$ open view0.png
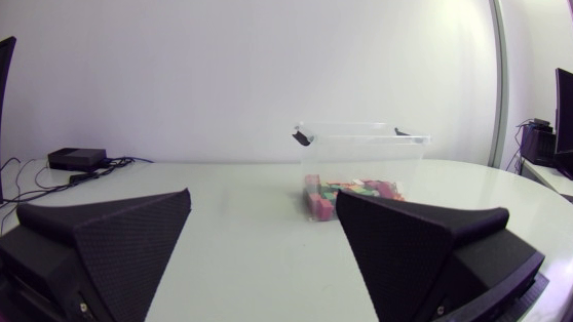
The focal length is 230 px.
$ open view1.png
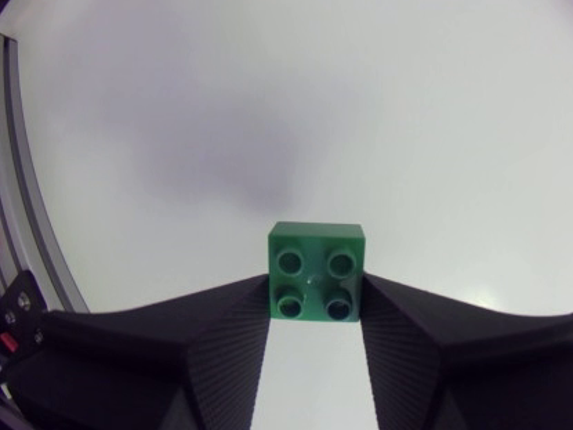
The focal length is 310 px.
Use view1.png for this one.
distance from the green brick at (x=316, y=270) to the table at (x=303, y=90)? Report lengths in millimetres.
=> approx. 120mm
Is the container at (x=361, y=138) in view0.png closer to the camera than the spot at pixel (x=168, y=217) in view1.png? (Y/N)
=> N
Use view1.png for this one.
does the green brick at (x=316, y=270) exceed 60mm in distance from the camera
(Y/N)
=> Y
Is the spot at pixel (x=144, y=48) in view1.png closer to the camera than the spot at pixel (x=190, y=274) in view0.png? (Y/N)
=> Y
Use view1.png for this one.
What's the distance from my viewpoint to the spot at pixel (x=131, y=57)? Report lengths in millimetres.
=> approx. 194mm
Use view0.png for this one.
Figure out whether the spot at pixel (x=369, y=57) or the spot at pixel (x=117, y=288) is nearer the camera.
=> the spot at pixel (x=117, y=288)
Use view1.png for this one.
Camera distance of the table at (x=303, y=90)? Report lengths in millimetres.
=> approx. 176mm
